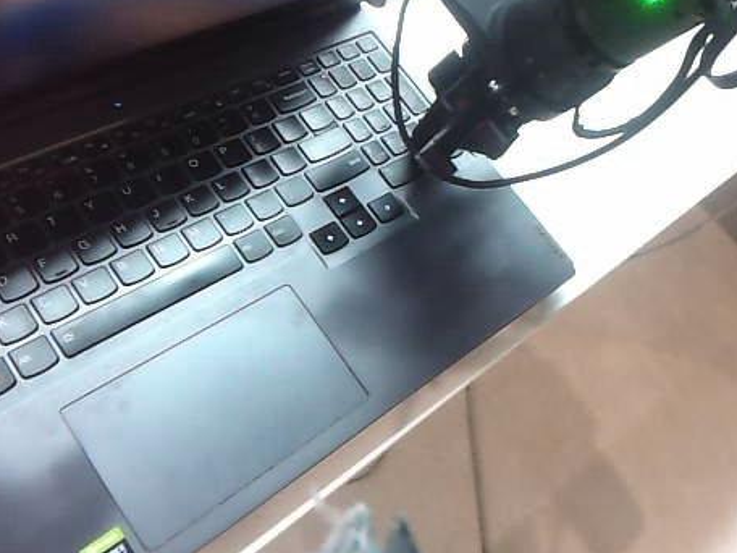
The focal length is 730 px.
Input: What's the trackpad's width in centimetres? Digits only.
Output: 7.4
Input: Quick one: depth of the trackpad in centimetres? Digits only.
Output: 34.1
Input: In this picture, how far from the camera is the laptop in centimetres? Digits only.
Output: 38.1
